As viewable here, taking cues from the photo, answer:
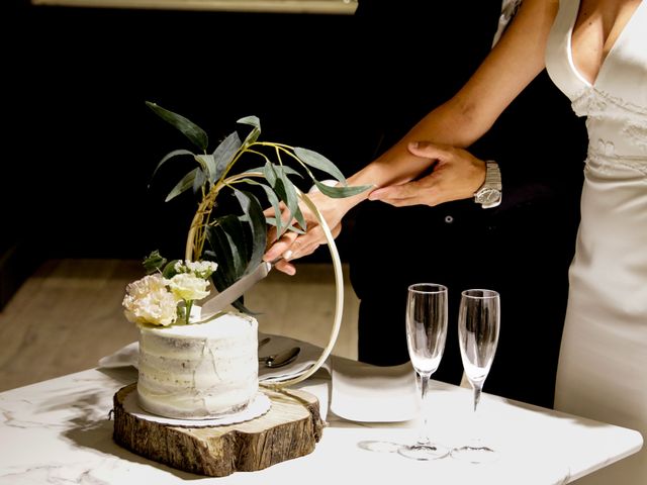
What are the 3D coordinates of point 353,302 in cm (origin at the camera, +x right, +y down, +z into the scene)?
(15, 29, 498)

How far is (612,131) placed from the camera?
5.82 ft

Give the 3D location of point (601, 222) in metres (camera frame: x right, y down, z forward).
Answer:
(0.49, -0.04, 1.81)

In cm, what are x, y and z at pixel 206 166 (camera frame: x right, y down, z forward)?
(-18, -12, 154)

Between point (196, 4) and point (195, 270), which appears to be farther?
point (196, 4)

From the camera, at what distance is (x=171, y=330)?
1492mm

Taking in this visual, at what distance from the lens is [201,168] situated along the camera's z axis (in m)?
1.57

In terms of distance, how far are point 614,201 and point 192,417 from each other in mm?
827

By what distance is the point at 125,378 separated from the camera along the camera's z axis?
1.84 metres

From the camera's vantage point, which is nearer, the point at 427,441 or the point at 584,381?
the point at 427,441

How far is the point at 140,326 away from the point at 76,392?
0.32m

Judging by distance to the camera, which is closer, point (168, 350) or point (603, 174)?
point (168, 350)

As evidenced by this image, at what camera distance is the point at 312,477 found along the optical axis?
143 cm

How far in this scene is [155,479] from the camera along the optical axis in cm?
142

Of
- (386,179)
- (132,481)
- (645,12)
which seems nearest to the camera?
(132,481)

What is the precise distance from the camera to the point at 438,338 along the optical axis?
1520 mm

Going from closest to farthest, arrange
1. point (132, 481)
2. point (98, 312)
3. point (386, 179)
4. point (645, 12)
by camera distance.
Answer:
point (132, 481)
point (645, 12)
point (386, 179)
point (98, 312)

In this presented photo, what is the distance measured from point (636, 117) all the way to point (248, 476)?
0.88m

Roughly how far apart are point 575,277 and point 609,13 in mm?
480

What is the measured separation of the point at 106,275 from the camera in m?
5.30

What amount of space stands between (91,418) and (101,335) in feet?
9.18

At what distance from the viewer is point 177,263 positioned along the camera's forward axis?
155 centimetres

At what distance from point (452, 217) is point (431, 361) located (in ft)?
3.09
